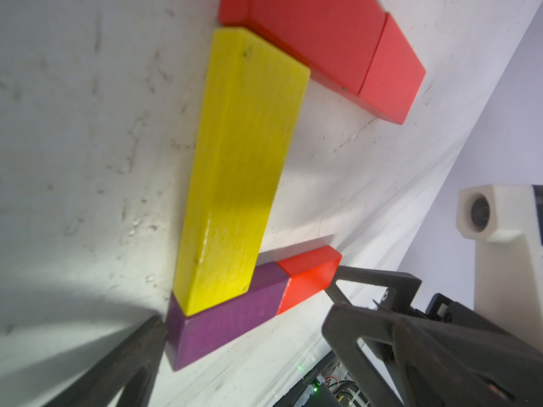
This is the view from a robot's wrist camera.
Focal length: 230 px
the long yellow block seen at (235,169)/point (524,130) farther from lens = point (524,130)
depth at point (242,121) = 6.8 centimeters
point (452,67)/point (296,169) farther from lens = point (452,67)
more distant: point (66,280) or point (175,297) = point (175,297)
